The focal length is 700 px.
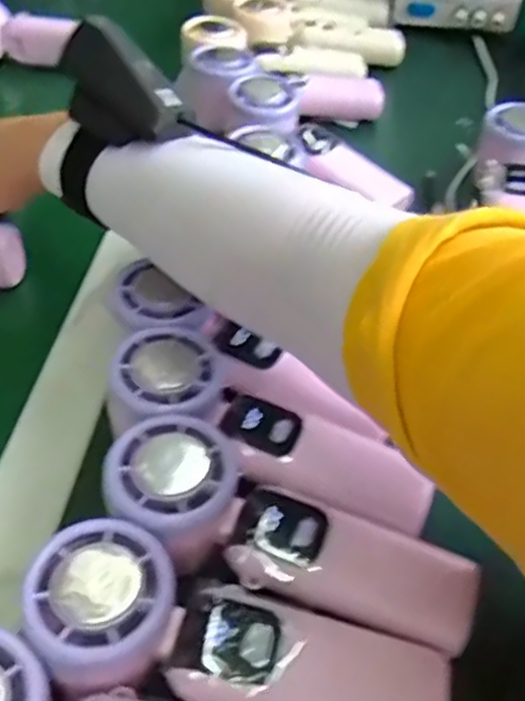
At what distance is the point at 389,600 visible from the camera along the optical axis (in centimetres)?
29.8

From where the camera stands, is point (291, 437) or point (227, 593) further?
point (291, 437)

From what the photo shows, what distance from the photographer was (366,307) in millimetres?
237

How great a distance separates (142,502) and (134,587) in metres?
0.036

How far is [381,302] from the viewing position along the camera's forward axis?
0.761ft

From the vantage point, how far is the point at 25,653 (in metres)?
0.256

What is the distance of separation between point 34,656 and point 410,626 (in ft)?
0.479

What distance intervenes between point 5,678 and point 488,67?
682 millimetres

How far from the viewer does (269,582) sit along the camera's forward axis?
0.992 feet

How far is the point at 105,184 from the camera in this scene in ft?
1.182

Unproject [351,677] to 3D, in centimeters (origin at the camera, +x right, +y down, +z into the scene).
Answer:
(3.5, 12.7, 27.7)

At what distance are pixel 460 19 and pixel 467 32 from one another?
0.072 feet

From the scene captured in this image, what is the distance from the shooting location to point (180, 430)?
1.053 ft

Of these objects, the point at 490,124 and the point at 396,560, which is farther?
the point at 490,124

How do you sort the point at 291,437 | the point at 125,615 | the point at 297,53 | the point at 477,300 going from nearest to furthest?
the point at 477,300, the point at 125,615, the point at 291,437, the point at 297,53

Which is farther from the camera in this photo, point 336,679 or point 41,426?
point 41,426

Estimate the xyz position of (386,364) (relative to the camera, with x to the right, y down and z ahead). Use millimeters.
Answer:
(41, 4, 232)

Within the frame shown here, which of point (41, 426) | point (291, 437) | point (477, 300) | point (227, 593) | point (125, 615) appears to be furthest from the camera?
point (41, 426)

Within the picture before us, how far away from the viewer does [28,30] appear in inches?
26.34

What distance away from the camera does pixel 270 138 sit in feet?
1.609

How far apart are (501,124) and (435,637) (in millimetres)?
377

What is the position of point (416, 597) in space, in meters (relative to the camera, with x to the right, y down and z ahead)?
(0.065, 0.104, 0.298)
